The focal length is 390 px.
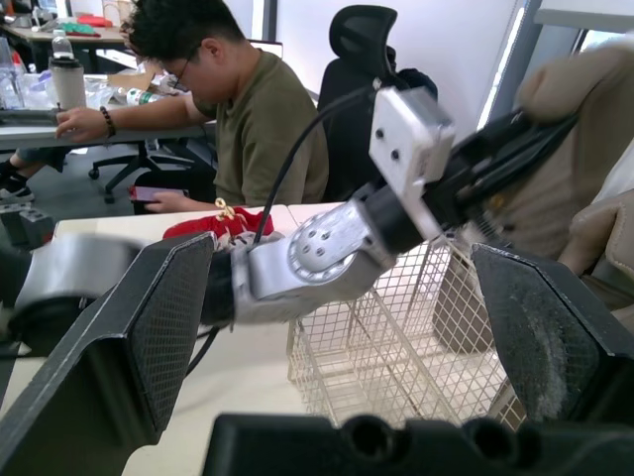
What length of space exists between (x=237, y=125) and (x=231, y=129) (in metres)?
0.022

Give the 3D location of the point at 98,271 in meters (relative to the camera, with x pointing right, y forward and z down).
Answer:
(-0.139, 0.244, 0.020)

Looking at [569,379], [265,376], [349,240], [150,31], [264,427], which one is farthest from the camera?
[150,31]

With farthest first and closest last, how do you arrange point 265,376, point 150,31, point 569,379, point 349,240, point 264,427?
point 150,31 → point 265,376 → point 349,240 → point 569,379 → point 264,427

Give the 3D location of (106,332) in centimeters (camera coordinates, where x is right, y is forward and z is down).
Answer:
(-3.3, 6.0, 1.4)

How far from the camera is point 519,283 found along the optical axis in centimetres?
8.1

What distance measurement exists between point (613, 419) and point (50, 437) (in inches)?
3.36

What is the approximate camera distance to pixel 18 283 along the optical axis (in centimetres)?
23.1

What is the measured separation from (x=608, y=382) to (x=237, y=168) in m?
0.938

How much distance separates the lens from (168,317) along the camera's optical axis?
0.074 metres

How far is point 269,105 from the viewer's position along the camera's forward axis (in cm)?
86.3

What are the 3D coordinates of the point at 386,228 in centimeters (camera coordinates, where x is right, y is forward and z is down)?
(4.2, 24.0, -0.6)

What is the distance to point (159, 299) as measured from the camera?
7.0 centimetres

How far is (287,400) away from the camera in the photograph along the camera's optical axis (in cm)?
38.4

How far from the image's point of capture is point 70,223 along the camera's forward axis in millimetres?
678

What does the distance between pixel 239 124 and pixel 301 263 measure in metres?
0.727

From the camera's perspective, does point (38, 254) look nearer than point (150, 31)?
Yes

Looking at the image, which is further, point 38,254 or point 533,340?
point 38,254

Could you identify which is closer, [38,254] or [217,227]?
[38,254]

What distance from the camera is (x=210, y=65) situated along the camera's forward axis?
0.871 m

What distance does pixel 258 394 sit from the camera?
38.8 centimetres

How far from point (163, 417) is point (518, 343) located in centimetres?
7.2

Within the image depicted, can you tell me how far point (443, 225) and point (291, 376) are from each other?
10.10 inches
